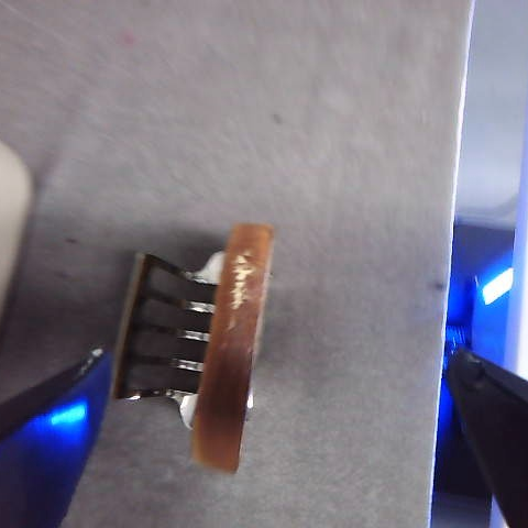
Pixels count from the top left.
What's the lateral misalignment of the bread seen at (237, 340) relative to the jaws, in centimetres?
1.6 centimetres left

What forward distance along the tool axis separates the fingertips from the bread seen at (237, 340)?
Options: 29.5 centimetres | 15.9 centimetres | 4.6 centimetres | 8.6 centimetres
4.6 centimetres

